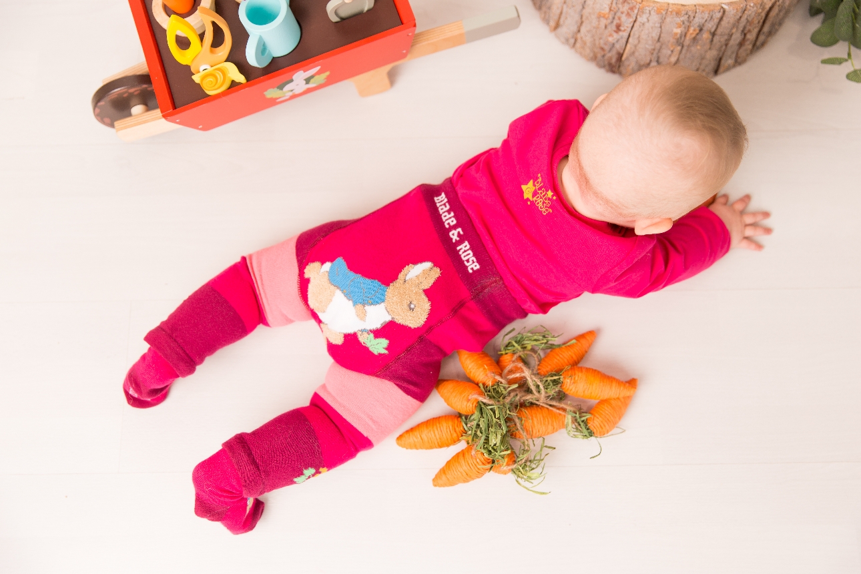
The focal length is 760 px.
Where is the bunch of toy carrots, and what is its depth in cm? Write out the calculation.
Location: (519, 407)
Endpoints: (398, 445), (636, 380)
Size in the image = sqrt((636 - 398)^2 + (445 - 380)^2) = 247 px
Real size: about 25.1 cm
Distance from the camera = focal length * real size / size in the image = 760 * 25.1 / 247 = 77.2 cm
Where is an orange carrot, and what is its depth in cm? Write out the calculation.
Location: (594, 384)
Endpoints: (562, 378), (633, 391)
Size in the image = sqrt((633 - 562)^2 + (391 - 378)^2) = 72 px
Real size: about 7.2 cm
Distance from the camera = focal length * real size / size in the image = 760 * 7.2 / 72 = 76.0 cm
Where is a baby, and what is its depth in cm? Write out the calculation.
Location: (464, 268)
Endpoints: (133, 403), (738, 119)
Size in the image = sqrt((738 - 133)^2 + (403 - 119)^2) = 668 px
Real size: about 62.8 cm
Distance from the camera = focal length * real size / size in the image = 760 * 62.8 / 668 = 71.4 cm
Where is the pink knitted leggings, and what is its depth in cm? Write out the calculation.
Location: (281, 434)
Endpoints: (201, 288), (312, 476)
Size in the image = sqrt((312 - 201)^2 + (476 - 288)^2) = 218 px
Real size: about 21.4 cm
Distance from the camera = focal length * real size / size in the image = 760 * 21.4 / 218 = 74.6 cm
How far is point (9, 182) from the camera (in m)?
0.843
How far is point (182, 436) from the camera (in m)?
0.801
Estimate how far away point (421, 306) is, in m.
0.710
